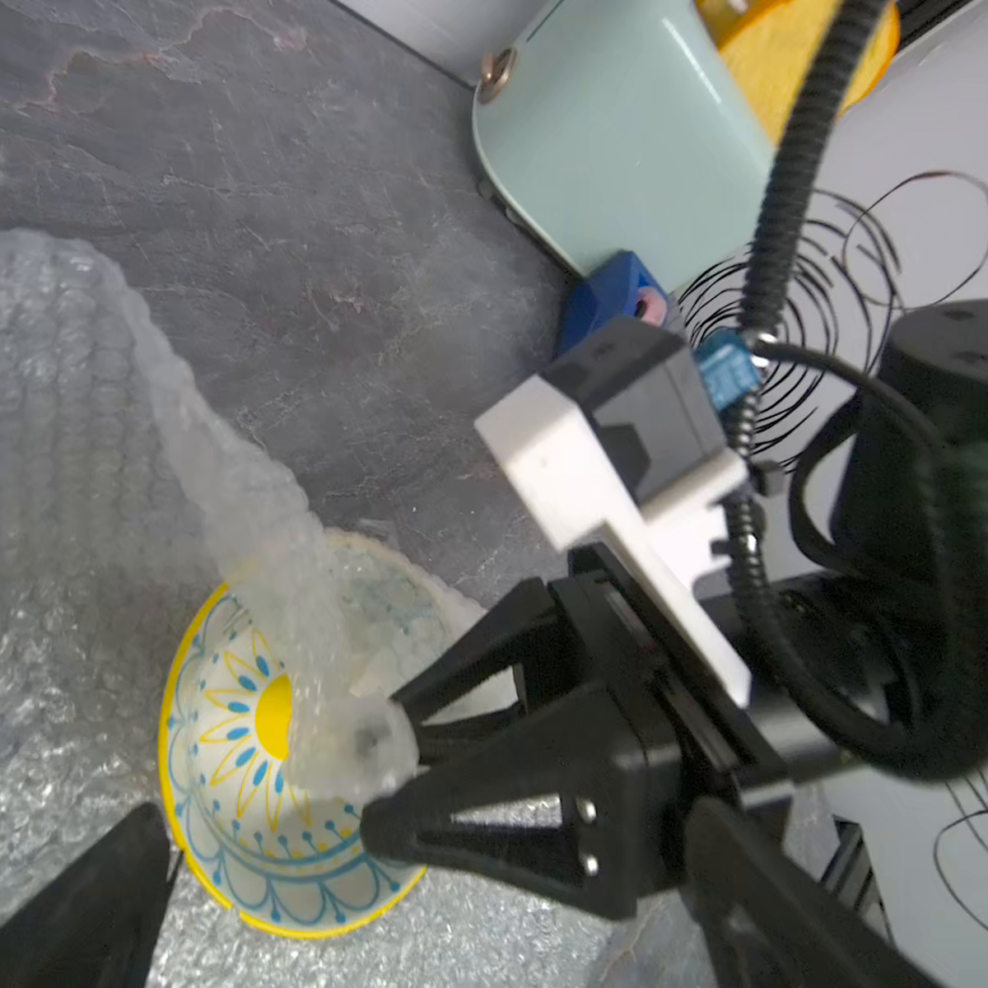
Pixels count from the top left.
Query: Distance, please: fingertips to the bowl at [239, 795]. Tell me briefly.
Result: 122 millimeters from the fingertips.
